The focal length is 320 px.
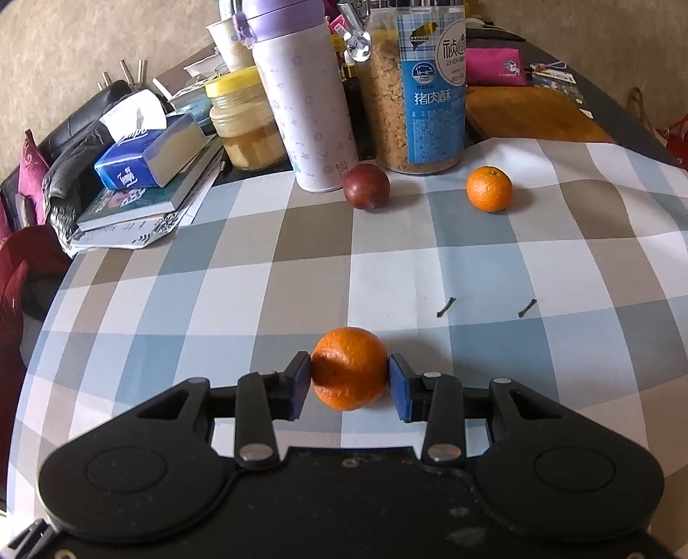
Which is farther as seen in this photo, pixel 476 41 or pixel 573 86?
pixel 476 41

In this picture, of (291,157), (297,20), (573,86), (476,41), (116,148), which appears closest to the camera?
(297,20)

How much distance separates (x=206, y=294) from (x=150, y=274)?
3.52 inches

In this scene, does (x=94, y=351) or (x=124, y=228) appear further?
(x=124, y=228)

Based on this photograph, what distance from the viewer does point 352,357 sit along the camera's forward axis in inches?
5.40

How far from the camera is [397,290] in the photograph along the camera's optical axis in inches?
8.32

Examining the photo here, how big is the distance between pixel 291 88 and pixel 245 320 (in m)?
0.176

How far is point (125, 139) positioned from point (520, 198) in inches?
18.84

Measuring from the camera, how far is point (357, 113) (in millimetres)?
264

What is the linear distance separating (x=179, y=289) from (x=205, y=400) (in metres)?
0.210

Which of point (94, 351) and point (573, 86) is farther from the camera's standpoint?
point (573, 86)

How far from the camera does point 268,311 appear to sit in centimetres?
22.0

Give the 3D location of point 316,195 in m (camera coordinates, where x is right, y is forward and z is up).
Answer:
(-0.033, 0.287, 0.080)

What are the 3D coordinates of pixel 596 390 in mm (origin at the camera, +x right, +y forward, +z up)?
(146, 143, -65)

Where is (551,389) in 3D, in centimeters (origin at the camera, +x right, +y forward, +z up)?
(11.5, 15.2, -6.2)

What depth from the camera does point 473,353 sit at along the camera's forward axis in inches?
6.94

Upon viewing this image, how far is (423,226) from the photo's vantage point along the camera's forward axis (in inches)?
9.48

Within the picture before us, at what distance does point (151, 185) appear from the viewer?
332mm

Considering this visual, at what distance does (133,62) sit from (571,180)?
5.774 feet

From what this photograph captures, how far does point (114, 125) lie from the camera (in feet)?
1.082

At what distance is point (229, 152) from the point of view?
318 millimetres

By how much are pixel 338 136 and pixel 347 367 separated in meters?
0.196

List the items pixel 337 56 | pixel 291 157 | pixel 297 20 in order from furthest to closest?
pixel 291 157 → pixel 337 56 → pixel 297 20
